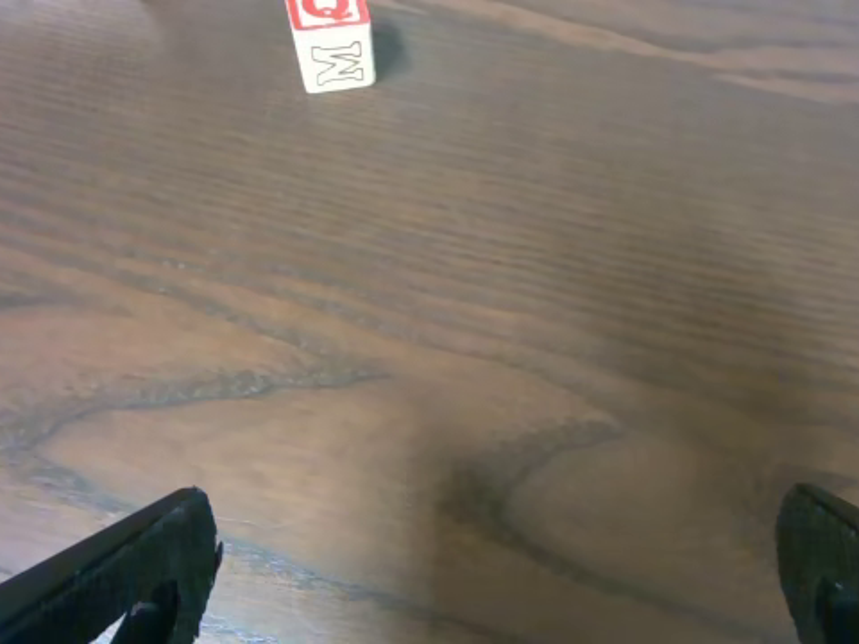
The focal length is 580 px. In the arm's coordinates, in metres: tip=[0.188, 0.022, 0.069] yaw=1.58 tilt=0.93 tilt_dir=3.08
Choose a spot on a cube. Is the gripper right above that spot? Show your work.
Cube: pixel (342, 59)
Spot straight below the gripper: (462, 576)
Gap right in the picture ~ -0.055 m
Gap up in the picture ~ 0.192 m
Picture right, in the arm's axes = (cos(yaw), sin(yaw)) = (cos(1.58), sin(1.58)) = (-0.009, 1.000)
Picture up, in the arm's axes = (-sin(yaw), cos(yaw)) = (-1.000, -0.009)
Move = gap right * picture right + gap up * picture up = -0.055 * (-0.009, 1.000) + 0.192 * (-1.000, -0.009) = (-0.192, -0.057) m
Goal = tip + move = (0.188, 0.022) + (-0.192, -0.057) = (-0.004, -0.035) m
Length of the move = sqrt((-0.192)**2 + (-0.057)**2) = 0.200 m
Lined up (within 0.02 m)? 0.200 >= 0.02, so no
